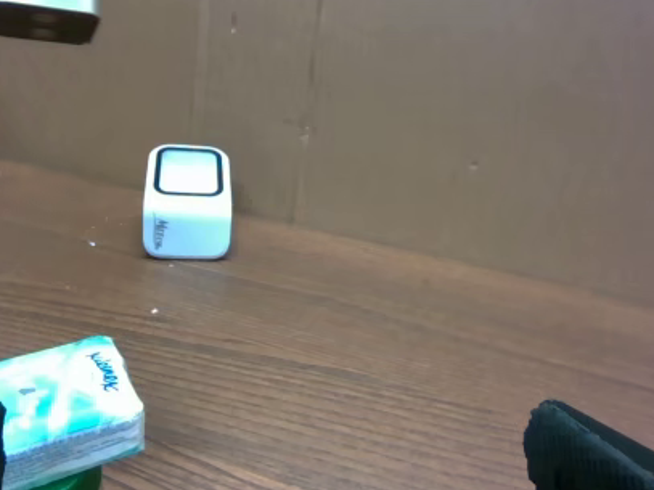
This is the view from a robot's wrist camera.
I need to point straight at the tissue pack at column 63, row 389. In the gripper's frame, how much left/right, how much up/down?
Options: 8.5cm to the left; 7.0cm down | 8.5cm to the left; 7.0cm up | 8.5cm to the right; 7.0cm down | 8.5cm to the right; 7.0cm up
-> 8.5cm to the left; 7.0cm down
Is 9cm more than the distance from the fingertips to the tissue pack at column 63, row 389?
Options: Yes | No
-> No
